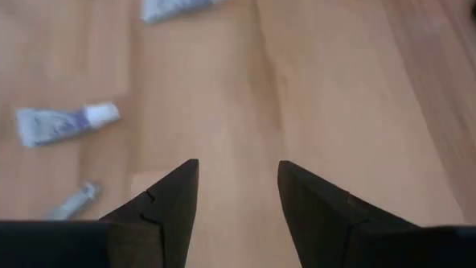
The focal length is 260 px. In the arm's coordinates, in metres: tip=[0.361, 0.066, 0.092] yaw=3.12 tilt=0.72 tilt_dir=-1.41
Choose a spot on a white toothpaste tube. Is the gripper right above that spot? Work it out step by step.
White toothpaste tube: pixel (171, 2)
Where the gripper would land: (254, 193)
Gap right in the image ≈ -0.073 m
Gap up in the image ≈ 0.187 m
Image right, in the arm's axes = (cos(yaw), sin(yaw)) = (cos(3.12), sin(3.12)) = (-1.000, 0.022)
Image up, in the arm's axes = (-sin(yaw), cos(yaw)) = (-0.022, -1.000)
Move = gap right × image right + gap up × image up = -0.073 × (-1.000, 0.022) + 0.187 × (-0.022, -1.000) = (0.069, -0.189) m
New position = tip + move = (0.361, 0.066) + (0.069, -0.189) = (0.430, -0.123) m
Distance to move = √(0.069² + (-0.189)²) = 0.201 m
Lined up (within 0.02 m)? 0.201 ≥ 0.02, so no
